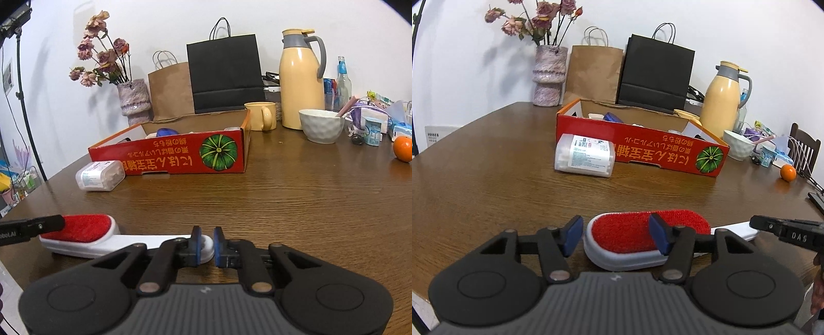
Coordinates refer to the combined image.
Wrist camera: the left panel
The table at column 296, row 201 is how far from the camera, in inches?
8.5 in.

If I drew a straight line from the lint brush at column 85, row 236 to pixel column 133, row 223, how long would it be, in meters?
0.070 m.

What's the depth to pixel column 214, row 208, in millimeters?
230 mm.

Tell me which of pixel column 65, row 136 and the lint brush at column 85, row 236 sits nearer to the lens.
The lint brush at column 85, row 236.

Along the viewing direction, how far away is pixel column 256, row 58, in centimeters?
51.5 cm.

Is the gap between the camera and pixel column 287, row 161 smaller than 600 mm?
Yes.

